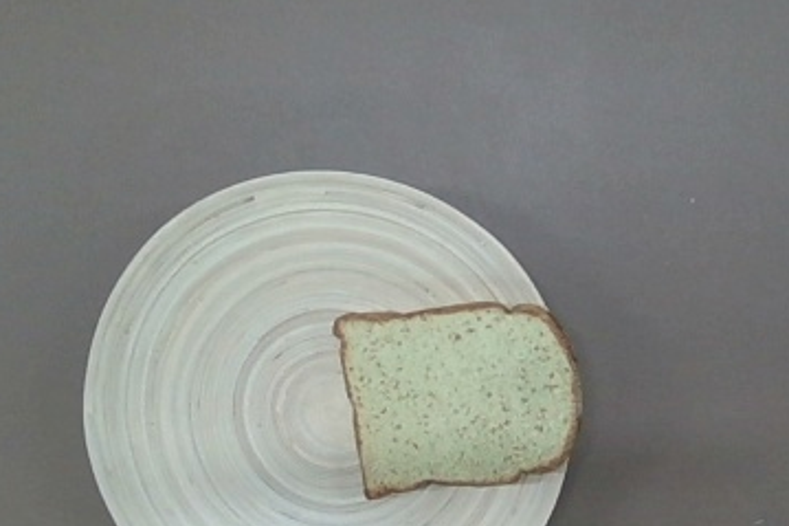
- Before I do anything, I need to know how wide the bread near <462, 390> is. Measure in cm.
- 14 cm
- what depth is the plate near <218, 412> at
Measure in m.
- 0.55 m
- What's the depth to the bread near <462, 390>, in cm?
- 51 cm
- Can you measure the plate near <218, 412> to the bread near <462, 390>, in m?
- 0.16 m
